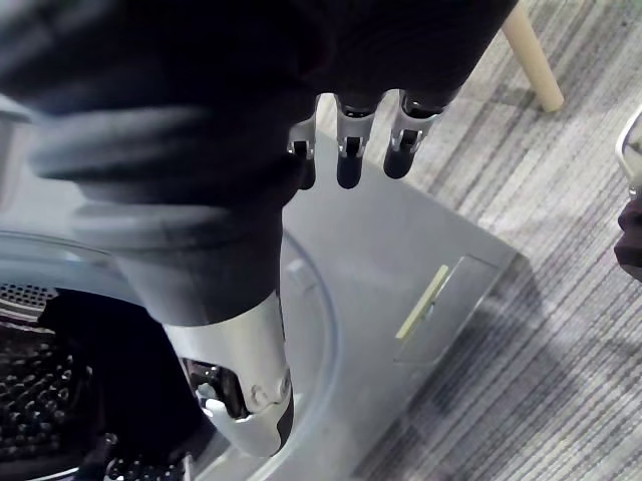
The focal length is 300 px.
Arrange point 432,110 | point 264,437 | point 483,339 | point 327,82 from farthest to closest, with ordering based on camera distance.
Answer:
point 483,339, point 432,110, point 264,437, point 327,82

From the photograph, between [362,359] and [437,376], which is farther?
[437,376]

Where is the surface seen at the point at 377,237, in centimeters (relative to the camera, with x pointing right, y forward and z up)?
(5.7, 26.7, 1.2)

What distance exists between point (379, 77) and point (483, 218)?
0.448 meters

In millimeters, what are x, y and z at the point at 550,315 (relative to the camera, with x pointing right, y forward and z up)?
(283, 360, -75)

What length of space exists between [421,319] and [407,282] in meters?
0.071

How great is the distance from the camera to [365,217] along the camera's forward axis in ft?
0.829

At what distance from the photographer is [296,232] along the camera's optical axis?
232mm

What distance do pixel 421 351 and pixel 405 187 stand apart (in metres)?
0.230

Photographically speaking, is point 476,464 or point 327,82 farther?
point 476,464

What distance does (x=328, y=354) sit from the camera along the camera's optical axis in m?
0.294

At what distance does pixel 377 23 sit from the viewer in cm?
4.9

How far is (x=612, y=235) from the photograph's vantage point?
33.0 cm

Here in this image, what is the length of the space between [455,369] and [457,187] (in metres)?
0.276

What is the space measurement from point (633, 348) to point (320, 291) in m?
0.328

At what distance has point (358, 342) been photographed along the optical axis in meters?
0.307

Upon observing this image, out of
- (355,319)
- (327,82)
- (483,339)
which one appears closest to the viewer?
(327,82)

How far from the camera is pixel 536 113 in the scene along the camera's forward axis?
0.417 meters

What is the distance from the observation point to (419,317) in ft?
1.135

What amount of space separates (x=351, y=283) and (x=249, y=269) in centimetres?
21.7

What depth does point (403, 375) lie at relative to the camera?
0.390 m

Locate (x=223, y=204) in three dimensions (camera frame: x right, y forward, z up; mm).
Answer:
(-16, 55, 9)

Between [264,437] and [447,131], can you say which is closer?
[264,437]
